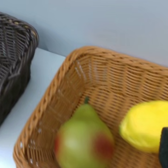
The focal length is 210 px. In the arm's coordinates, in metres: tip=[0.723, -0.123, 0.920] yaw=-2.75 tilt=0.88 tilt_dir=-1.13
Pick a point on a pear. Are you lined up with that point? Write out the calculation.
Pear: pixel (84, 136)
Going straight down, the gripper lands at: (81, 166)
Gap right in the picture ≈ 0.004 m
Gap up in the picture ≈ 0.029 m
Picture right, in the arm's axes = (cos(yaw), sin(yaw)) = (cos(-2.75), sin(-2.75)) = (-0.924, -0.382)
Picture up, in the arm's axes = (-sin(yaw), cos(yaw)) = (0.382, -0.924)
Move = gap right × picture right + gap up × picture up = 0.004 × (-0.924, -0.382) + 0.029 × (0.382, -0.924) = (0.007, -0.028) m
Goal = tip + move = (0.723, -0.123) + (0.007, -0.028) = (0.730, -0.151) m
Distance to move = √(0.007² + (-0.028)²) = 0.029 m
Lined up (within 0.02 m)? 0.029 ≥ 0.02, so no
